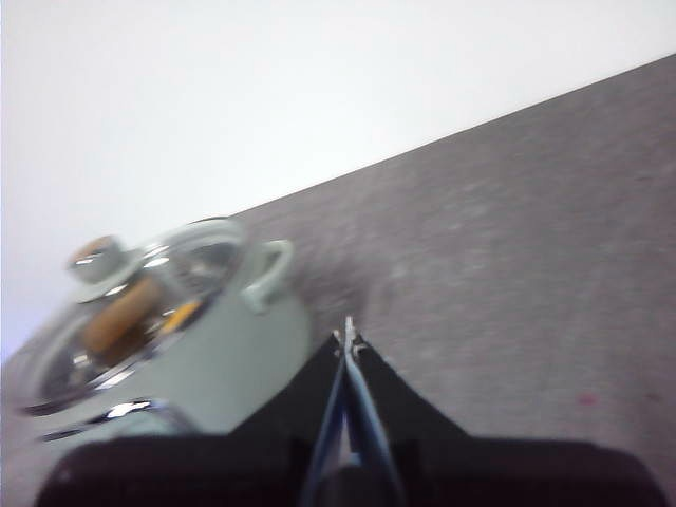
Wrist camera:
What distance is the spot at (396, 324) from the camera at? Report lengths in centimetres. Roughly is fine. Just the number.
45
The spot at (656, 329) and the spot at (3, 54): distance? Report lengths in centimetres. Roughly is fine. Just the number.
101
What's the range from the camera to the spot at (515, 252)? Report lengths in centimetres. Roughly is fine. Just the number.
45
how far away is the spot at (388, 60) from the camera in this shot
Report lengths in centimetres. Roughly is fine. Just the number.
71
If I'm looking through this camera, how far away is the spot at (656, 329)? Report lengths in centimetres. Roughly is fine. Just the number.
32
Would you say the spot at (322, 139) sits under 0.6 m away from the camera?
Nope
